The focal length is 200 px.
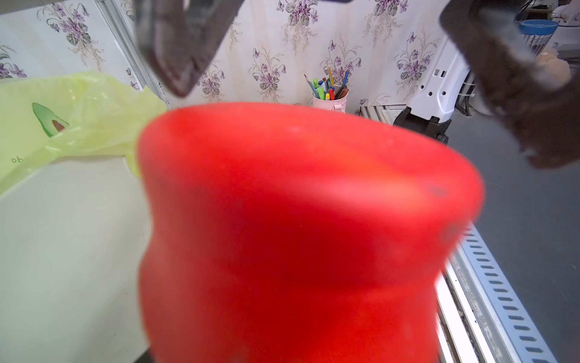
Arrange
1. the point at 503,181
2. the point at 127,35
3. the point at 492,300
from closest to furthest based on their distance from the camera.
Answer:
the point at 492,300 → the point at 503,181 → the point at 127,35

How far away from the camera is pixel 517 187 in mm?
426

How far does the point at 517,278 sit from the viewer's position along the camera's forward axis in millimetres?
314

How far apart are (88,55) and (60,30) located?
6.2 centimetres

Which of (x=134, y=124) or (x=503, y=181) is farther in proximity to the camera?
(x=503, y=181)

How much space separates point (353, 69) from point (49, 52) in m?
0.778

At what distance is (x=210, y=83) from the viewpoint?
701 mm

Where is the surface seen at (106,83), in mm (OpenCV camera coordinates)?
(-133, -66, 151)

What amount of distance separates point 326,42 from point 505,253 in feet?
2.009

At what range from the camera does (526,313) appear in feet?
0.935

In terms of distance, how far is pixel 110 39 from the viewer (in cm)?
59.1

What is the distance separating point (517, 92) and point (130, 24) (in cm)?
85.9

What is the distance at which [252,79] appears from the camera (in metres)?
0.684

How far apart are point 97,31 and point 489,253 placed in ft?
3.333

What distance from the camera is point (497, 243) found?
13.82 inches

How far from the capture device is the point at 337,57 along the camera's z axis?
62.6 cm

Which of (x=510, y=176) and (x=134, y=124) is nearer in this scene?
(x=134, y=124)

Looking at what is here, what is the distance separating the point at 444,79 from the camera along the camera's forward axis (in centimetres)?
31.9

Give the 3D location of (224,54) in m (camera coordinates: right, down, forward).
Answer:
(-0.195, -0.365, 0.638)

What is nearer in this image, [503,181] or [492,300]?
[492,300]

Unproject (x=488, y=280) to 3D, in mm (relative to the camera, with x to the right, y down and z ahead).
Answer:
(314, 147, 316)

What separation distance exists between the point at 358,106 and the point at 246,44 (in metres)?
0.416

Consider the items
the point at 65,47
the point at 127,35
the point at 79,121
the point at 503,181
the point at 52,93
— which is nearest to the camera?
the point at 79,121
